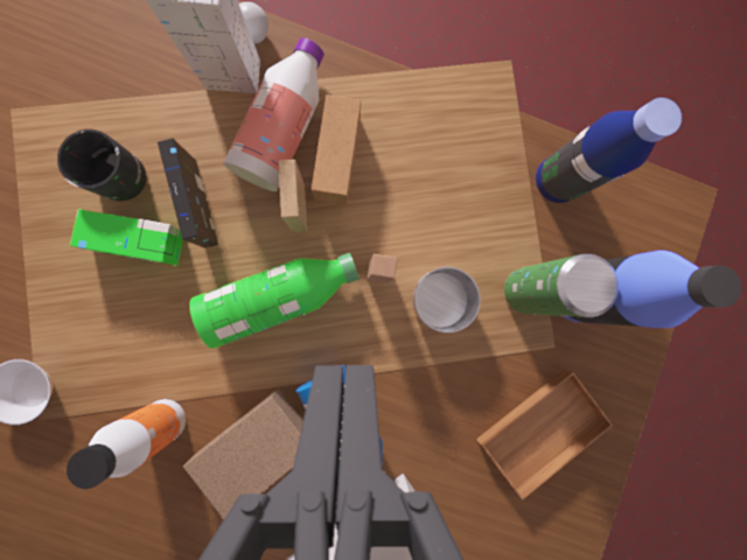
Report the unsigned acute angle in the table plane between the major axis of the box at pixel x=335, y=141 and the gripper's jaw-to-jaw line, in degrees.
approx. 81°
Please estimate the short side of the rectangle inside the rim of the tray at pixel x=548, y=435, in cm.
approx. 6.8 cm
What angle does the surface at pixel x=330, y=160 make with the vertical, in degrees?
approx. 90°
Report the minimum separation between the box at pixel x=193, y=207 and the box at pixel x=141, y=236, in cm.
approx. 1.6 cm
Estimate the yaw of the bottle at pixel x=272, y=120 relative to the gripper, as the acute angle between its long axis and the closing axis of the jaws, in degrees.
approx. 66°
